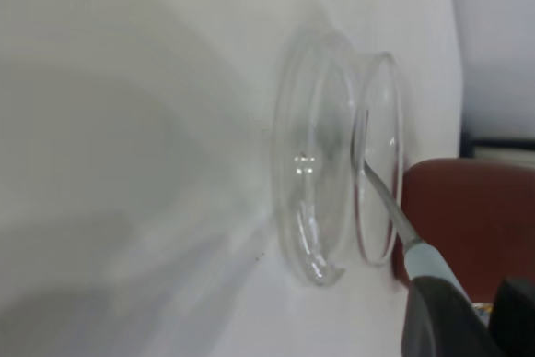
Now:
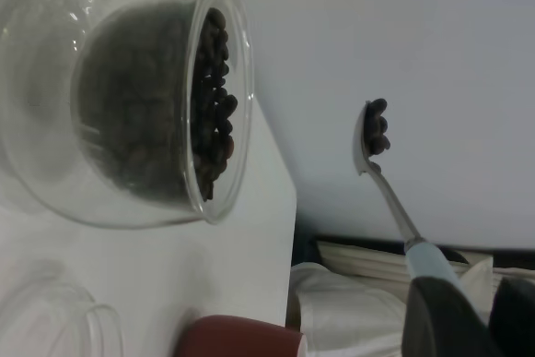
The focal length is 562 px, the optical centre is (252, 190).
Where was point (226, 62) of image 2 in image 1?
out of view
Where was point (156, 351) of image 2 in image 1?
[385, 182]
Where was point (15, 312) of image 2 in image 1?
[303, 56]
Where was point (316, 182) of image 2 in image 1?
[486, 63]
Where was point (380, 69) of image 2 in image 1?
out of view
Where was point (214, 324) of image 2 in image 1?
[438, 163]
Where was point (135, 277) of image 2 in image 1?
[374, 84]
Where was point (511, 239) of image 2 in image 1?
out of view
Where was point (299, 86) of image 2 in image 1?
out of view
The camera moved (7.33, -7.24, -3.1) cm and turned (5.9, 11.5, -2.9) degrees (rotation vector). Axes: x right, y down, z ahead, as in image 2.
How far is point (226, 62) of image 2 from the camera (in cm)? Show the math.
In image 1: out of view, so can't triangulate
Estimated depth: about 23.7 cm
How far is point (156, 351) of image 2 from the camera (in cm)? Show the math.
In image 1: (385, 182)
Lens distortion: small
With the camera's turn undone = (385, 182) rotated by (-5.9, -11.5, 2.9) degrees = (269, 243)
Disparity in x = 269 - 156 = 113 px
Pixels from centre = 269 - 252 = 17 px
Depth = (focal length * move right - pixels from centre * move ahead) / disparity = (562 * 7.33 - 17 * (-3.1)) / 113 = (4119.46 - (-52.7)) / 113 = 4172.16 / 113 = 36.9 cm
